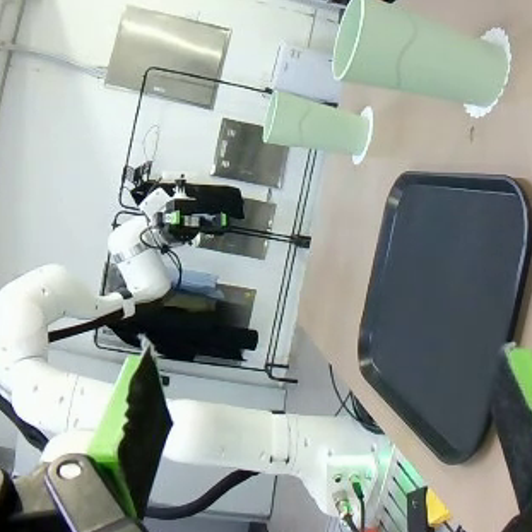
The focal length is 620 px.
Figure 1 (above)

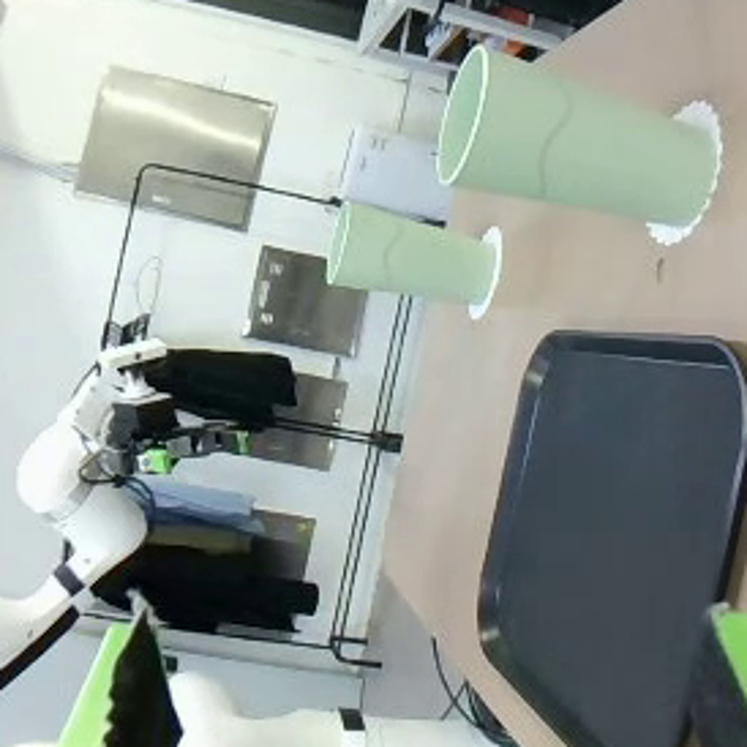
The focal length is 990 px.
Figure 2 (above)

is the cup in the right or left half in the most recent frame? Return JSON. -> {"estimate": "right"}
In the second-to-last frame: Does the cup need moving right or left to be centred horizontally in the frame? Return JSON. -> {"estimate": "left"}
